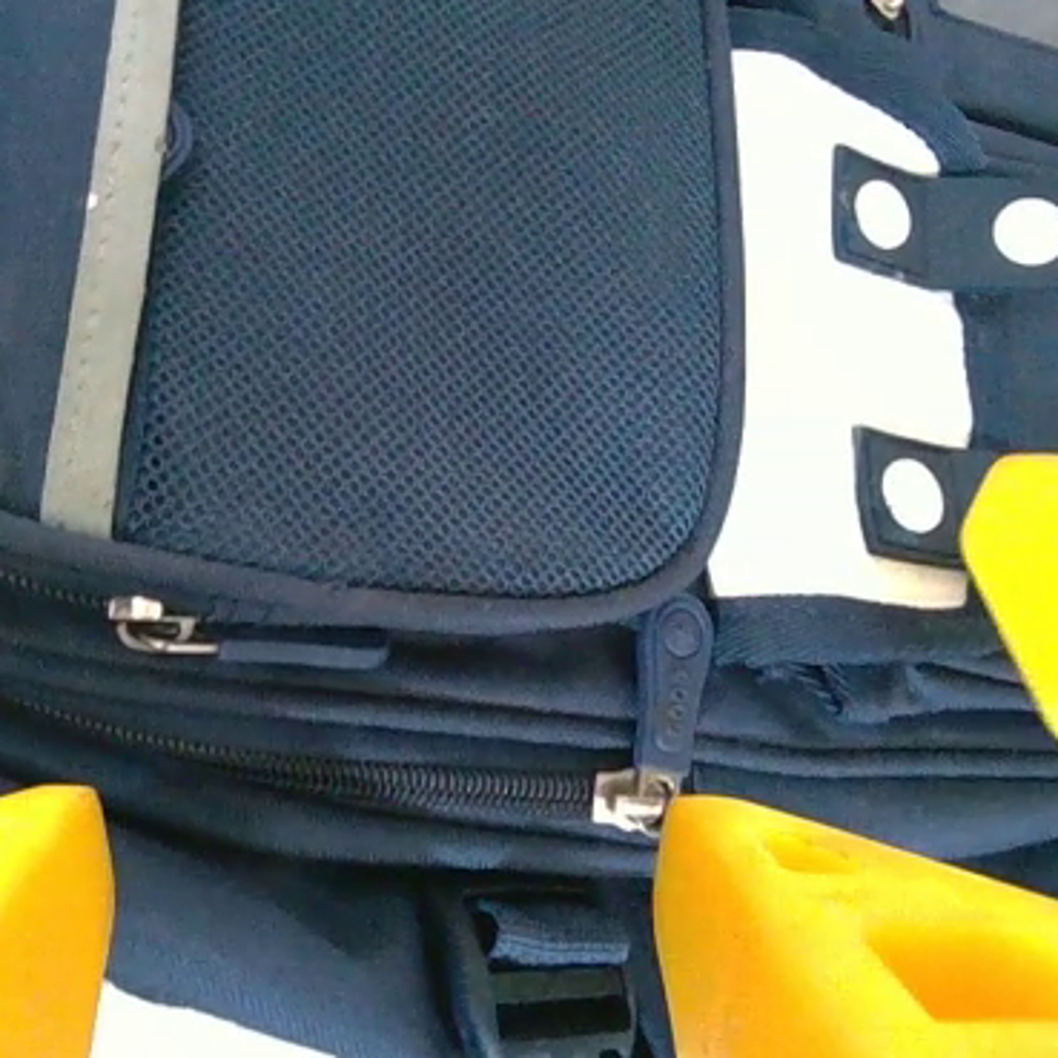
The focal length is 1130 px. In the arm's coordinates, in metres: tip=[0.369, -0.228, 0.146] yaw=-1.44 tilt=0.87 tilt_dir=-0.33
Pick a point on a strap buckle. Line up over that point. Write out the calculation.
Strap buckle: at (566, 1053)
Spot straight below the gripper: (141, 815)
Gap right in the image ~ 0.058 m
Gap up in the image ~ -0.033 m
Image right, in the arm's axes = (cos(yaw), sin(yaw)) = (cos(-1.44), sin(-1.44)) = (0.130, -0.991)
Image up, in the arm's axes = (-sin(yaw), cos(yaw)) = (0.991, 0.130)
Move = gap right * image right + gap up * image up = 0.058 * (0.130, -0.991) + (-0.033) * (0.991, 0.130) = (-0.025, -0.062) m
Goal = tip + move = (0.369, -0.228) + (-0.025, -0.062) = (0.344, -0.290) m
Length of the move = sqrt((-0.025)**2 + (-0.062)**2) = 0.067 m
Lined up before moving (within 0.02 m)? 0.067 >= 0.02, so no
